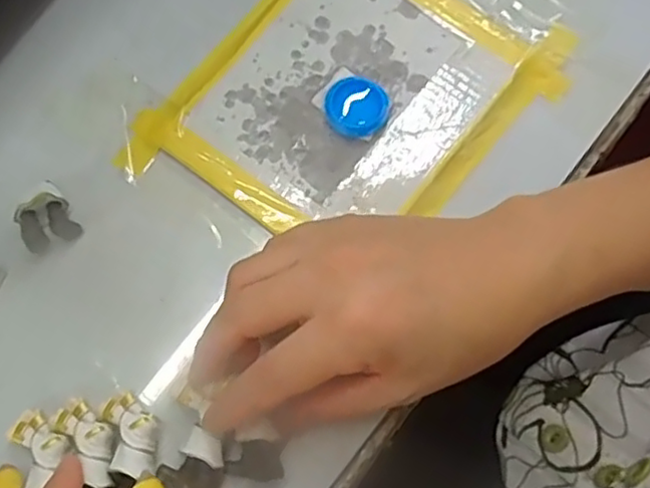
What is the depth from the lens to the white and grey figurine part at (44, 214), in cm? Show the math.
Edge pixels: (42, 185), (74, 241)
Actual size across the view ≈ 2.9 cm
Apparent size = sqrt((74 - 42)^2 + (241 - 185)^2) = 64 px
Focal length ≈ 650 px
Depth = focal length * actual size / apparent size = 650 * 2.9 / 64 = 29.5 cm
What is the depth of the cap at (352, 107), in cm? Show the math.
Edge pixels: (322, 107), (390, 106)
Actual size across the view ≈ 3.2 cm
Apparent size = sqrt((390 - 322)^2 + (107 - 106)^2) = 68 px
Depth = focal length * actual size / apparent size = 650 * 3.2 / 68 = 30.6 cm
